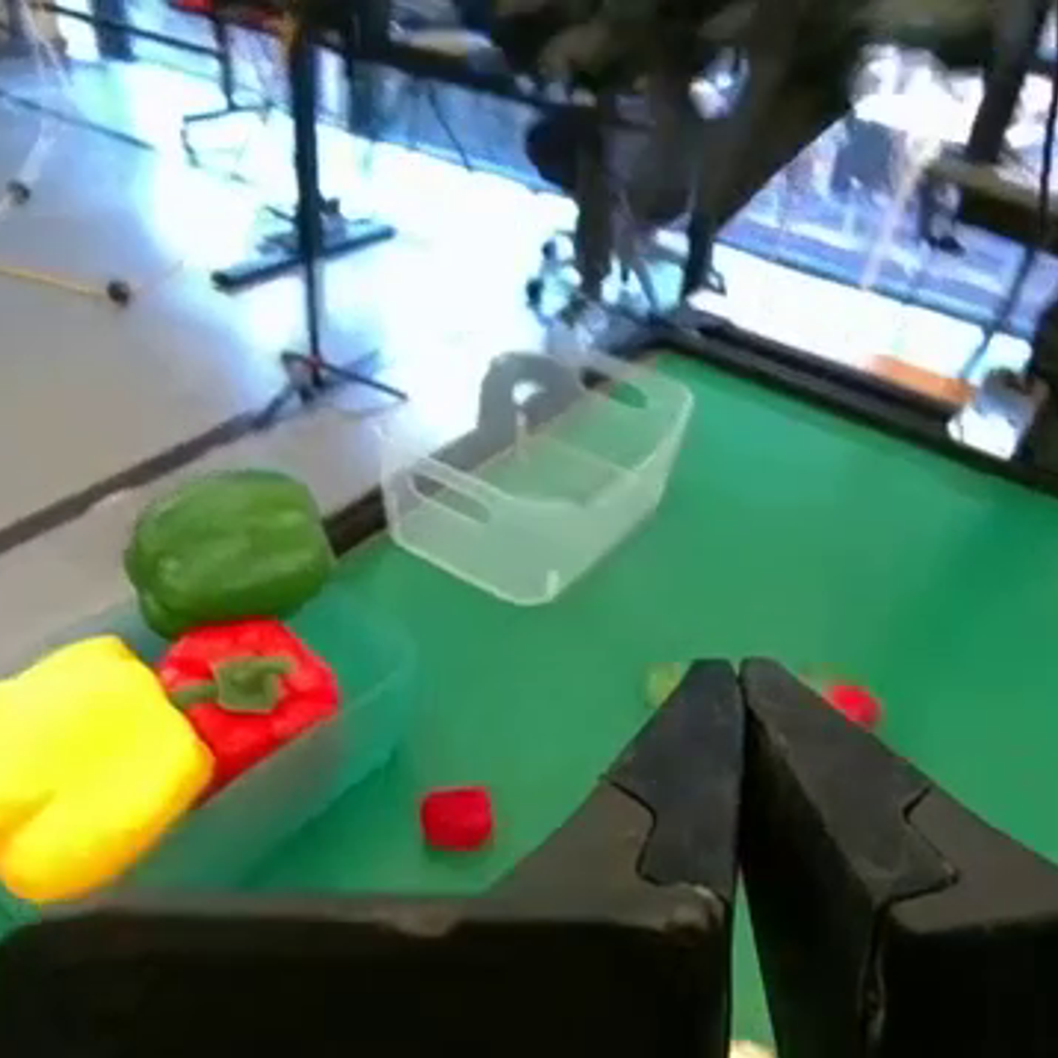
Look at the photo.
What's the depth to the green pepper at (231, 551)? Reply in plain English. Answer: Roughly 416 mm.
How wide is the green pepper at (231, 551) from the gripper's point of view? Reply in plain English. Answer: Approximately 84 mm.
What's the as-the-crow-flies distance from the yellow pepper at (72, 763) to the red pepper at (249, 684)? Reply in plain English. Answer: About 96 mm apart.
Determine whether the yellow pepper at (72, 763) or the red pepper at (249, 684) is closer to the camera. Reply in plain English. Answer: Going with the yellow pepper.
